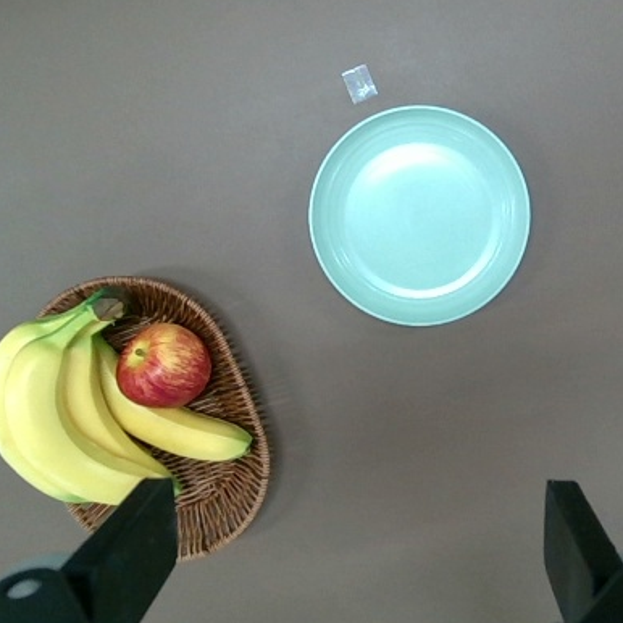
the plate at pixel (420,197) left/right of gripper = right
approach-axis distance from fingertips to the plate at pixel (420,197) = 424 mm
Wrist image vertical direction from the gripper's centerline for the plate at pixel (420,197) = up
